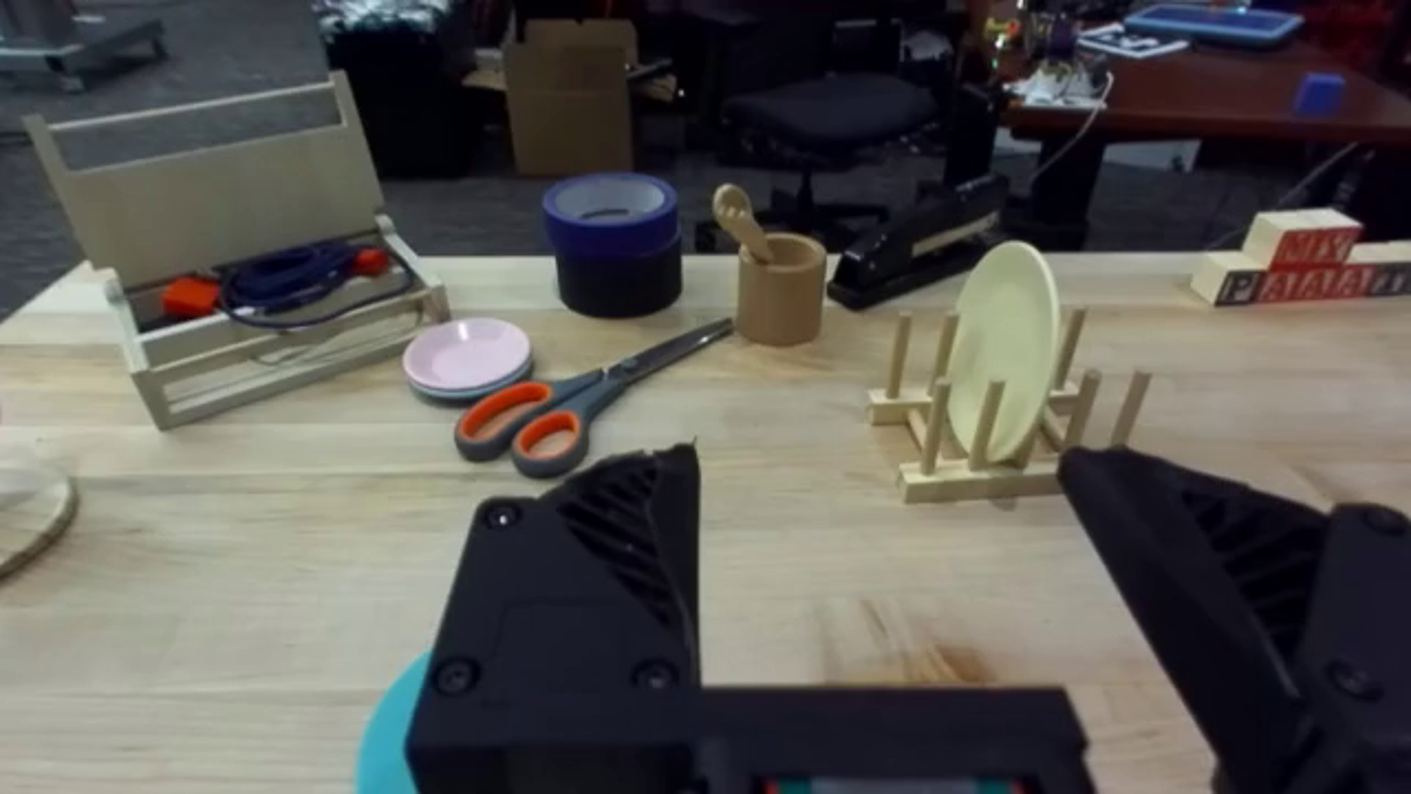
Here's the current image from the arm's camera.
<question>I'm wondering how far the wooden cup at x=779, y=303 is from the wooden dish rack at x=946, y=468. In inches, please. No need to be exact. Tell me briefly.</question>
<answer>Just about 6 inches.</answer>
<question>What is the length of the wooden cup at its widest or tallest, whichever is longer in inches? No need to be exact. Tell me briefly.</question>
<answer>I'd put the wooden cup at 3 inches.</answer>
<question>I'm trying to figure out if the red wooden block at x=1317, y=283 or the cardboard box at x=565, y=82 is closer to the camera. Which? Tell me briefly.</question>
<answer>The red wooden block.</answer>
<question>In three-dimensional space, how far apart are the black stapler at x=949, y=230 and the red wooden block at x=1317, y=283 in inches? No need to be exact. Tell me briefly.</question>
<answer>I'd say 11 inches.</answer>
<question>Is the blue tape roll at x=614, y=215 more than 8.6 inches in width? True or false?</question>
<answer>false</answer>
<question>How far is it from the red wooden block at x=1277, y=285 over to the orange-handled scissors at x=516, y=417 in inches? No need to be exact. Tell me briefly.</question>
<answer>About 22 inches, straight-line.</answer>
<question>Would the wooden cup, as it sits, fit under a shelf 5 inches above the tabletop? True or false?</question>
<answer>true</answer>
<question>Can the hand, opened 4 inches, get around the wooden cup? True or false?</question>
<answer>true</answer>
